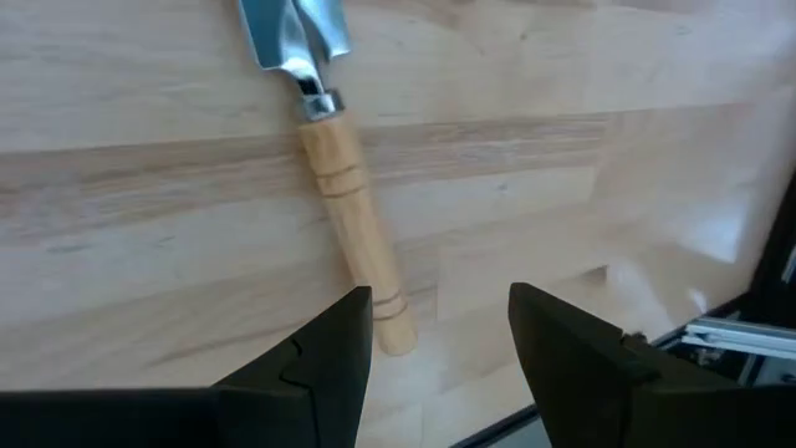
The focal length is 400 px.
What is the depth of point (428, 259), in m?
0.17
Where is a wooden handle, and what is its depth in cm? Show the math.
Pixel: (330, 138)
Endpoints: (340, 243), (384, 228)
Span in the image = √((384 − 340)² + (243 − 228)²) = 46 px
Physical span ≈ 1.5 cm
Depth = focal length × physical span ÷ span in the image = 400 × 1.5 ÷ 46 = 13.0 cm
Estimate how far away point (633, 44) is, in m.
0.19
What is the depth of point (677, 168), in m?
0.25
